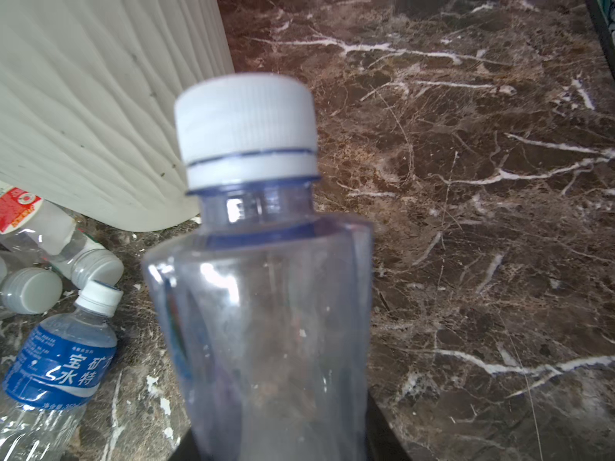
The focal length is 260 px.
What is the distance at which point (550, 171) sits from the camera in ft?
0.913

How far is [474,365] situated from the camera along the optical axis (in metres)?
0.224

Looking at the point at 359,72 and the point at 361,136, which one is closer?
the point at 361,136

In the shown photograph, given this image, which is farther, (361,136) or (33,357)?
(361,136)

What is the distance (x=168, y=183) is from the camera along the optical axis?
212mm

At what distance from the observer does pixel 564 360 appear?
0.733 feet

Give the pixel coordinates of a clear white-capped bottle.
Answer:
[260,279]

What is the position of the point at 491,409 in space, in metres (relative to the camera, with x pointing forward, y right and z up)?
(0.214, 0.145, -0.133)

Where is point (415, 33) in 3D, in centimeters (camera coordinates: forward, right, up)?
(34.8, 13.5, 23.3)

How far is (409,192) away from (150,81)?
240 mm

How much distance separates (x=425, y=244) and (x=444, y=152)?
101 mm

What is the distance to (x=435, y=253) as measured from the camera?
0.256 m

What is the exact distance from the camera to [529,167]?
0.281m

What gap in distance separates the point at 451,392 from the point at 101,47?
315 millimetres

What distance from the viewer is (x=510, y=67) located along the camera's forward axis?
32.2 centimetres

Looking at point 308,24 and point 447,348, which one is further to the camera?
point 308,24

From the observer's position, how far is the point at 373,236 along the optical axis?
263mm

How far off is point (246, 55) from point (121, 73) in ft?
0.862
